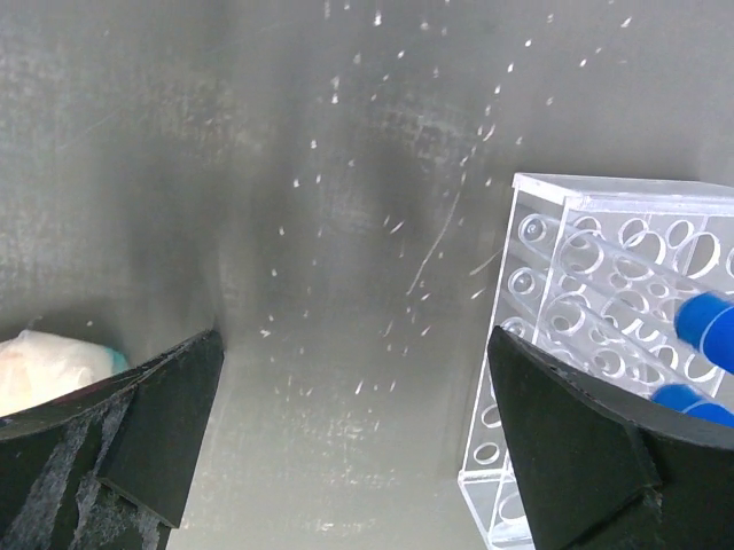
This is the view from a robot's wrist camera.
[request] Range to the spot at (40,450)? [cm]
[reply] I'd say 6.5 cm.
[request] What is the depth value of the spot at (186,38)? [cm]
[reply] 11.9 cm from the camera.
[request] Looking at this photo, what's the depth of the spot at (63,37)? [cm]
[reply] 11.4 cm from the camera.
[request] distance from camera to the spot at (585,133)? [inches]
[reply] I'd say 5.8 in.
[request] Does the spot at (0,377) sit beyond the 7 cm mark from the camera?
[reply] Yes.
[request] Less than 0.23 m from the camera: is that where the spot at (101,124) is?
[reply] Yes.
